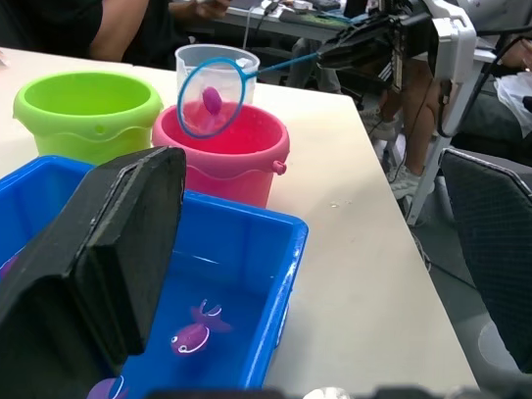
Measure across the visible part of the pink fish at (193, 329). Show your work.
Real span: about 3.7 cm
Edge pixels: (172, 345), (221, 311)
Span in pixels = sqrt((221 - 172)^2 + (345 - 311)^2) = 60 px
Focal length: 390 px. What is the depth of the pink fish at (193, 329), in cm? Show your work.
Depth = focal length * real span / span in pixels = 390 * 3.7 / 60 = 24.1 cm
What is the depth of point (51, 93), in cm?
34.6
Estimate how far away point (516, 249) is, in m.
0.069
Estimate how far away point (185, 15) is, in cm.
96.1
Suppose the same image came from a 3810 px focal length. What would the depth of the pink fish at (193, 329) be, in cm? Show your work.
Depth = focal length * real span / span in pixels = 3810 * 3.7 / 60 = 234.9 cm
